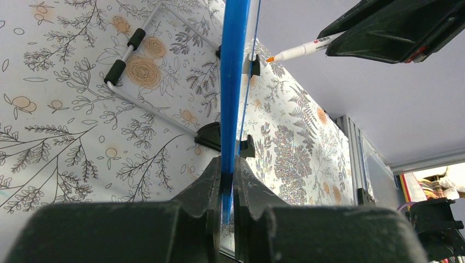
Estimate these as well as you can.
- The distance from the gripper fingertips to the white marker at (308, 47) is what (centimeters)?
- 12.7cm
